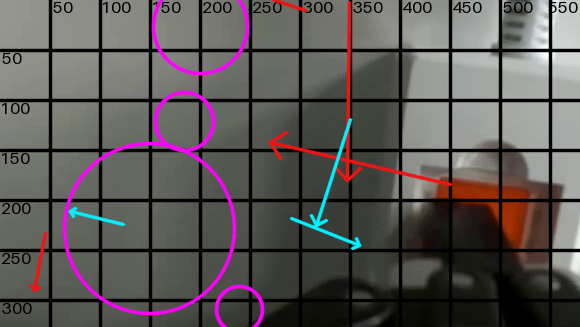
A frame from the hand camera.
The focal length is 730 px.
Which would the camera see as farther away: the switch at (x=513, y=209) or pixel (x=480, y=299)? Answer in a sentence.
Measured from the camera, the farther of the switch at (x=513, y=209) and pixel (x=480, y=299) is the switch at (x=513, y=209).

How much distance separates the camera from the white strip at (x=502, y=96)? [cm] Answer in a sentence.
In camera coordinates, the white strip at (x=502, y=96) has a depth of 16 centimeters.

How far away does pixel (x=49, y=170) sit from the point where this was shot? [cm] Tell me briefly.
The distance between the lens and pixel (x=49, y=170) is 22 centimeters.

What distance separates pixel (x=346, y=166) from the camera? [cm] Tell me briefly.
Along the camera's viewing axis, pixel (x=346, y=166) is 21 centimeters out.

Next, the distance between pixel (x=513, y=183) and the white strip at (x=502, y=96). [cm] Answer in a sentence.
A string stretched from pixel (x=513, y=183) to the white strip at (x=502, y=96) would measure 2 centimeters.

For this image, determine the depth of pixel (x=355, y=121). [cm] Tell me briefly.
In camera coordinates, pixel (x=355, y=121) has a depth of 21 centimeters.

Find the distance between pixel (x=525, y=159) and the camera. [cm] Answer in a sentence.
From the viewpoint of this photo, pixel (x=525, y=159) is 16 centimeters away.

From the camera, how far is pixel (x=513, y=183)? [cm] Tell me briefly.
The camera sees pixel (x=513, y=183) at a depth of 17 centimeters.

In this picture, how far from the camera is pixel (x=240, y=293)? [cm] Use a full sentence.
The distance from the camera to pixel (x=240, y=293) comes out to 22 centimeters.

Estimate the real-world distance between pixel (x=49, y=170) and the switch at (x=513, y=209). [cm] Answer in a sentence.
The distance separating pixel (x=49, y=170) and the switch at (x=513, y=209) is roughly 14 centimeters.

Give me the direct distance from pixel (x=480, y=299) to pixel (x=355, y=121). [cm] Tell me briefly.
The estimated distance from pixel (x=355, y=121) to pixel (x=480, y=299) is 10 centimeters.

